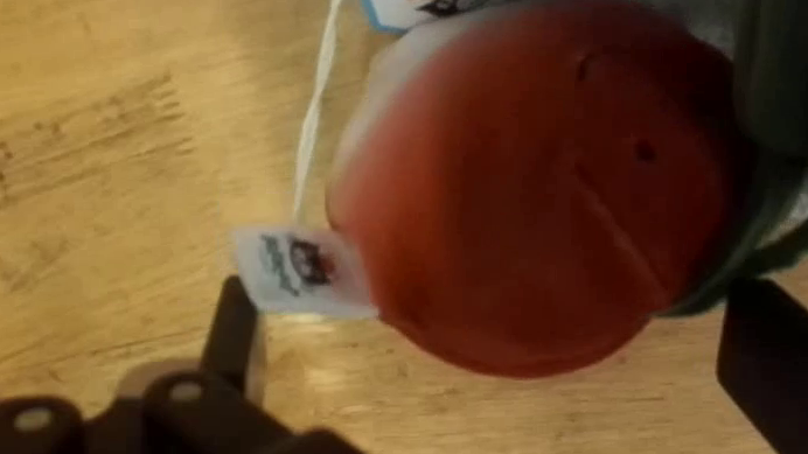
The breadth of the white tag at x=287, y=252 is about 1.5cm.
In camera coordinates, the white tag at x=287, y=252 has a depth of 15.0cm.
At its longest, the white tag at x=287, y=252 measures roughly 2.2cm.
